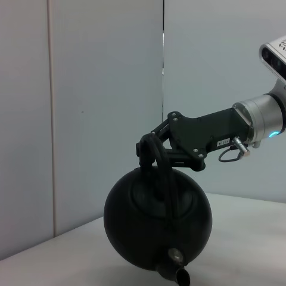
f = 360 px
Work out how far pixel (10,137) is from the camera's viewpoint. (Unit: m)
0.522 meters
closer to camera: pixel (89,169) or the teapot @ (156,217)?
The teapot @ (156,217)
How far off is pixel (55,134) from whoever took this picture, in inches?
23.6 inches
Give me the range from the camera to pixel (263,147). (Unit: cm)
83.5 centimeters
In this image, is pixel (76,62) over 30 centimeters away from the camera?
Yes
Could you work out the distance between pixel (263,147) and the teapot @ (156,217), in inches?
21.3 inches
